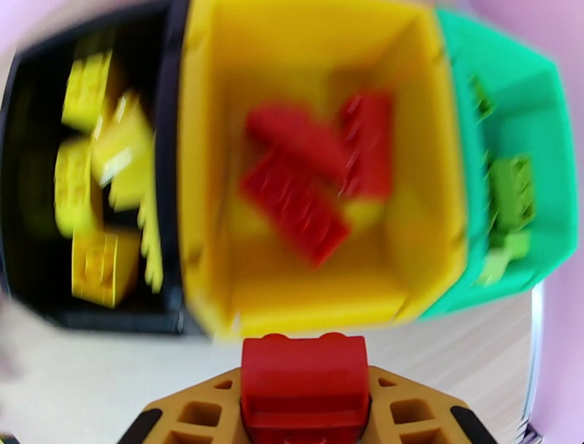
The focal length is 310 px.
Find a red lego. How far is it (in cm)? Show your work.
Position in the image: (278, 187)
Edges: (258, 166), (335, 248)
Apparent span = √((335 − 258)² + (248 − 166)²) = 112 px
True span ≈ 6.3 cm
Depth = focal length × true span / apparent span = 310 × 6.3 / 112 = 17.4 cm
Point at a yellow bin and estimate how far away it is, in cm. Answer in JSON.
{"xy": [311, 52], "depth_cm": 16.6}
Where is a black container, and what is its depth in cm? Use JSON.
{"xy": [144, 33], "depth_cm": 11.6}
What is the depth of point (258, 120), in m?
0.153
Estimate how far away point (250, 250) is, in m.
0.188
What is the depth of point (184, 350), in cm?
19.1
